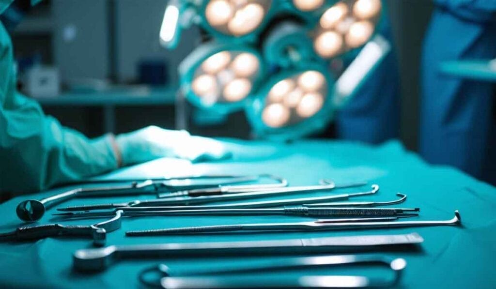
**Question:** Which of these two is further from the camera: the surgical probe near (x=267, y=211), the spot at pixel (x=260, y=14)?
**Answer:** spot at pixel (x=260, y=14)

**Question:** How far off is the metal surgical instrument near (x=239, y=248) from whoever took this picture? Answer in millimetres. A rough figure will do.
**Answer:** 434

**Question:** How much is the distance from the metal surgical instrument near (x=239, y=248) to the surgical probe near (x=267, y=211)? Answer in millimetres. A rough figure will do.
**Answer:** 67

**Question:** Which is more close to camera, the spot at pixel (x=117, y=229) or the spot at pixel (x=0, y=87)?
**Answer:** spot at pixel (x=117, y=229)

